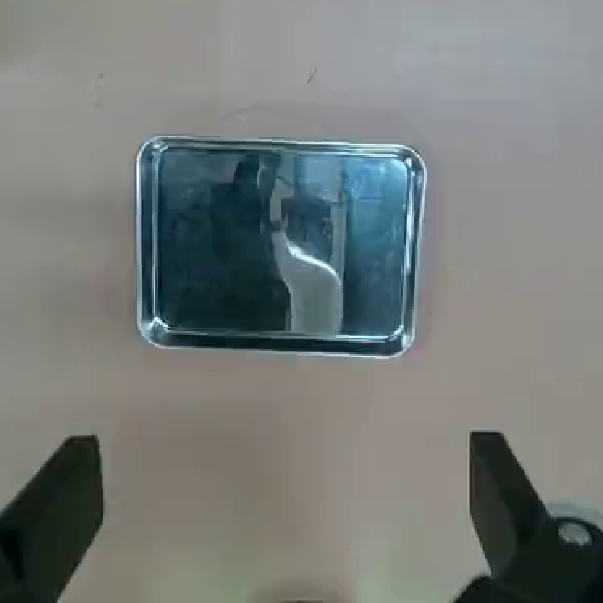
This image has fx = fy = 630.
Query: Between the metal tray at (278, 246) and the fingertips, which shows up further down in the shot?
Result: the fingertips
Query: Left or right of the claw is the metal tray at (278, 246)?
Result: left
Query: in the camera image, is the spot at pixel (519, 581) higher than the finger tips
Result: no
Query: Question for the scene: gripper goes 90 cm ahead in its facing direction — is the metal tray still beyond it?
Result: no
